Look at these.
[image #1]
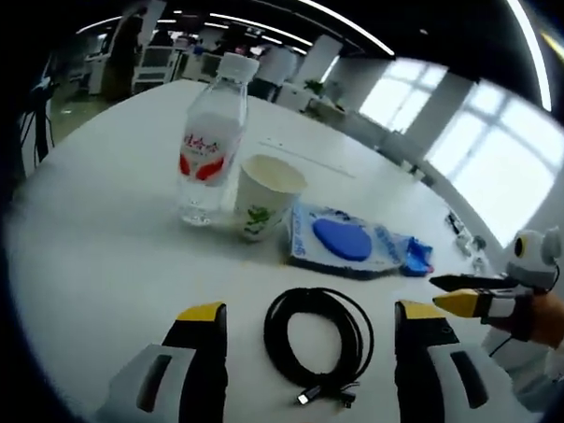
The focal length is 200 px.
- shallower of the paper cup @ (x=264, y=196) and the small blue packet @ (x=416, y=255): The paper cup.
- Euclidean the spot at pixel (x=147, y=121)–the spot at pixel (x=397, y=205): 72.1 centimeters.
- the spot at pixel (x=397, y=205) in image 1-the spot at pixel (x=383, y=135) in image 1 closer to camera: The spot at pixel (x=397, y=205) in image 1.
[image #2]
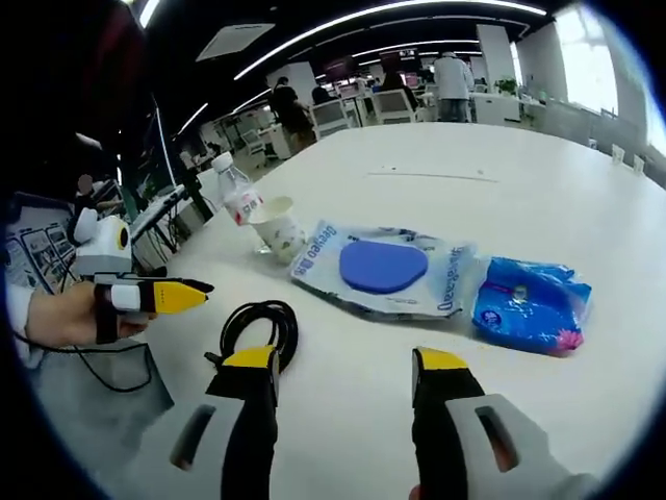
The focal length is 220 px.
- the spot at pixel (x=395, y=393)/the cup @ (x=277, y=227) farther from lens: The cup @ (x=277, y=227).
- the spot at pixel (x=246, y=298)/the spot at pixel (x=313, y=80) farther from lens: The spot at pixel (x=313, y=80).
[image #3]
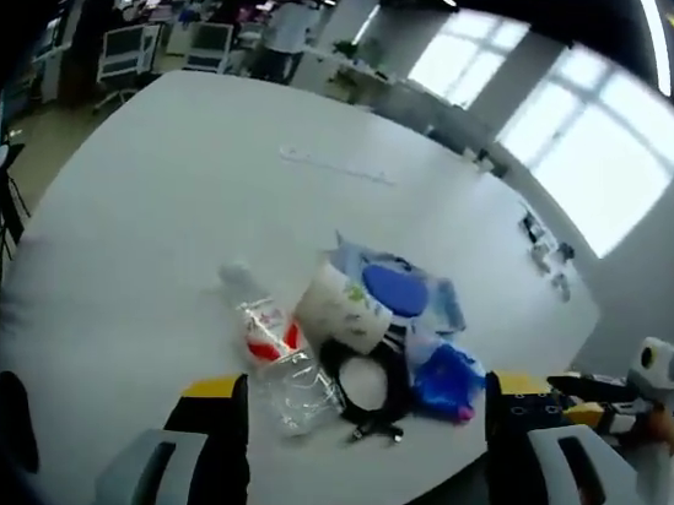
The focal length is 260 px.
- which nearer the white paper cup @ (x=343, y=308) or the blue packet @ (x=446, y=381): The white paper cup.
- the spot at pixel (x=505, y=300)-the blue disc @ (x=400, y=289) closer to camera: The blue disc @ (x=400, y=289).
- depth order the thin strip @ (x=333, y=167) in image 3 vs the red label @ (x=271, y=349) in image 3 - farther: The thin strip.
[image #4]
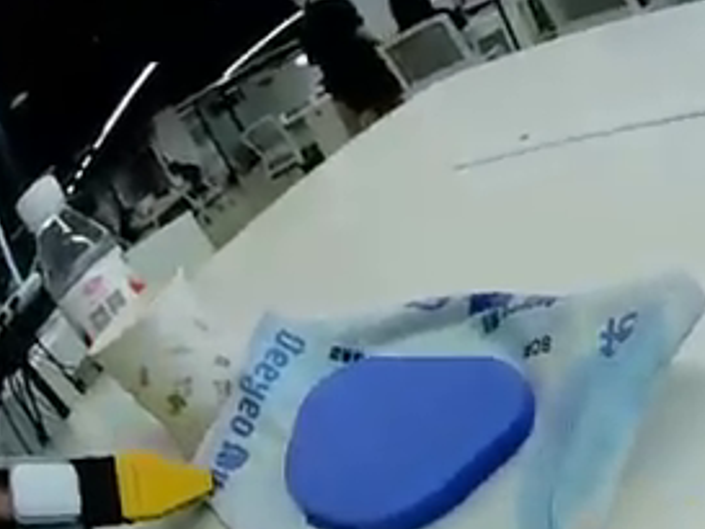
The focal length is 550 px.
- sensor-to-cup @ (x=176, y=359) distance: 25.6 centimeters.
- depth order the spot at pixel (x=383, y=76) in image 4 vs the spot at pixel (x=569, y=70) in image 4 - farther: The spot at pixel (x=383, y=76) in image 4.
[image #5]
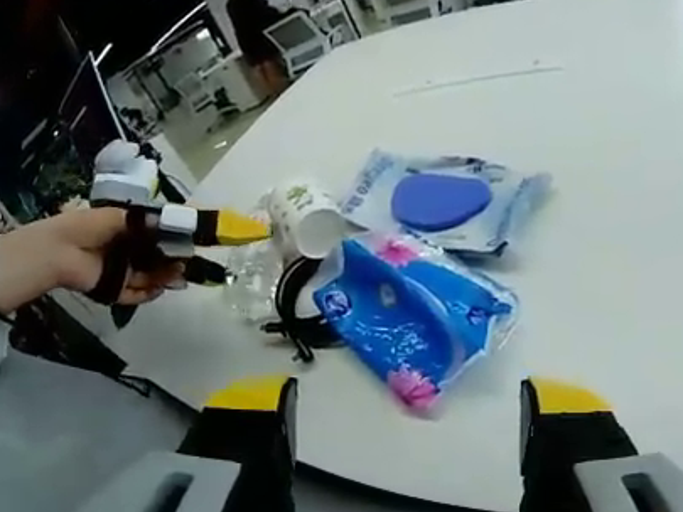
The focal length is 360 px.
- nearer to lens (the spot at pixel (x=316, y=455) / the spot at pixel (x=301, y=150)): The spot at pixel (x=316, y=455).
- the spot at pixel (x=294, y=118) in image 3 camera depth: 64.4 centimeters.
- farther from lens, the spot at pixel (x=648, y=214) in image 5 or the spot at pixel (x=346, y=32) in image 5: The spot at pixel (x=346, y=32) in image 5.
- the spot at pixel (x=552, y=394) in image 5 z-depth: 8.5 centimeters.
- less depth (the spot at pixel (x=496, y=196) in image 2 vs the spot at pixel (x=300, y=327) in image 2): The spot at pixel (x=300, y=327) in image 2.
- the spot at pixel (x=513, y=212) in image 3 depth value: 107.2 centimeters.
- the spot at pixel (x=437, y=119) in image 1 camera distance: 204.5 centimeters.
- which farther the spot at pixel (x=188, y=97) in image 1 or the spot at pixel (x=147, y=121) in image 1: The spot at pixel (x=188, y=97) in image 1.
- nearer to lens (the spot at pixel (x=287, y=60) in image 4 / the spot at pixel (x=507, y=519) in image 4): The spot at pixel (x=507, y=519) in image 4.
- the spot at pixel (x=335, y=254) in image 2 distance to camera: 28.8 centimeters.
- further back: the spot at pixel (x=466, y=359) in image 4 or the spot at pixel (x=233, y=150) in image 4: The spot at pixel (x=233, y=150) in image 4.
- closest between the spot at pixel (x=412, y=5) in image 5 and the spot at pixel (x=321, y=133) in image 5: The spot at pixel (x=321, y=133) in image 5.
